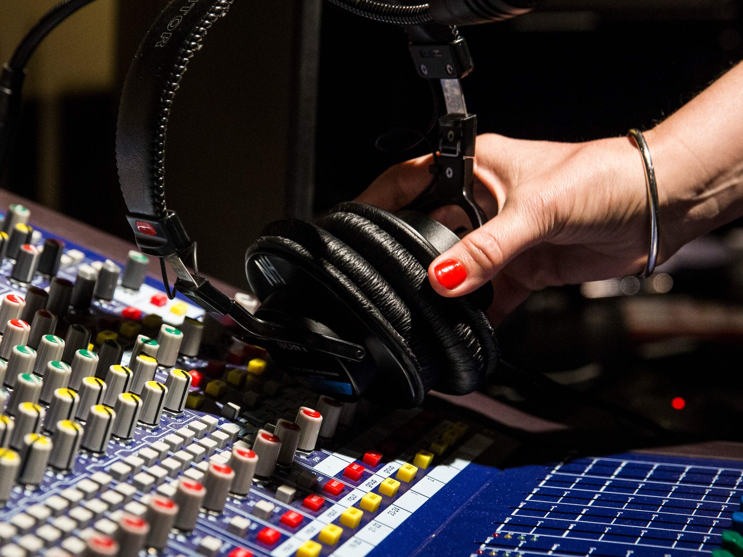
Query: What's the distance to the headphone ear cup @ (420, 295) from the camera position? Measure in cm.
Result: About 68.6 cm
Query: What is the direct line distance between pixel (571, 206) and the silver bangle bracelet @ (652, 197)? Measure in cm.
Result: About 4.6 cm
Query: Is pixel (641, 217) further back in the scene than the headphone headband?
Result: Yes
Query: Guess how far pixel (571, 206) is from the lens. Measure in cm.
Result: About 73.6 cm
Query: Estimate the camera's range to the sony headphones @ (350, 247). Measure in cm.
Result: About 69.7 cm
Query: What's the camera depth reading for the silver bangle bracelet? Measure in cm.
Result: About 75.3 cm
